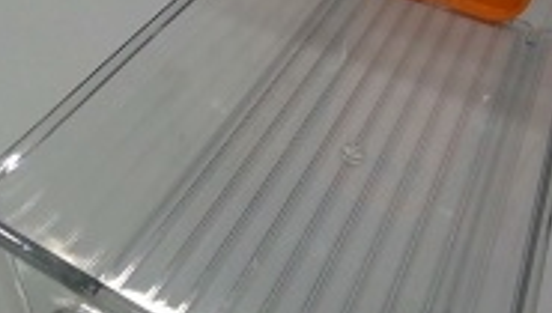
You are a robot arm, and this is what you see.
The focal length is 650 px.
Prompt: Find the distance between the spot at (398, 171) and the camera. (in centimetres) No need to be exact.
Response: 24cm

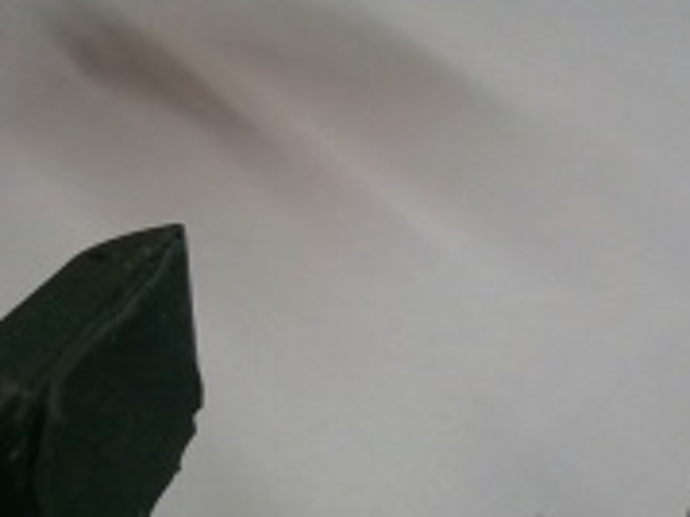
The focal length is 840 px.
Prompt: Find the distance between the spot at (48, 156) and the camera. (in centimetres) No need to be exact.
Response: 29cm

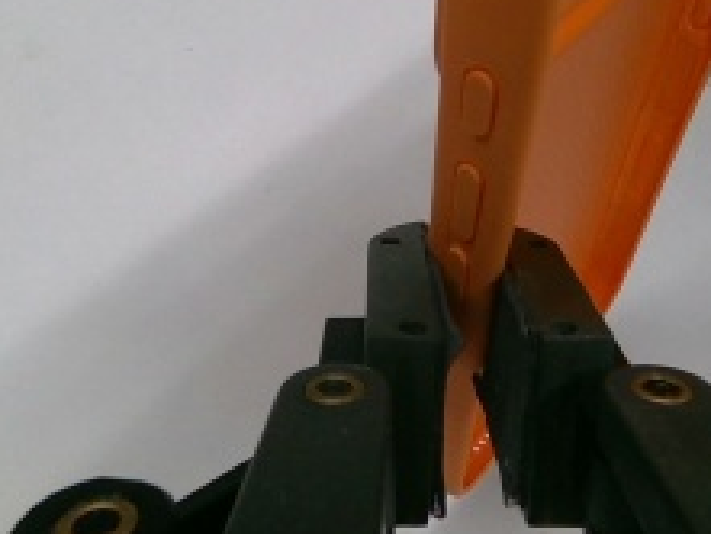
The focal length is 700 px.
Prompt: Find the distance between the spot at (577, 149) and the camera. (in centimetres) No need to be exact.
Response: 12cm

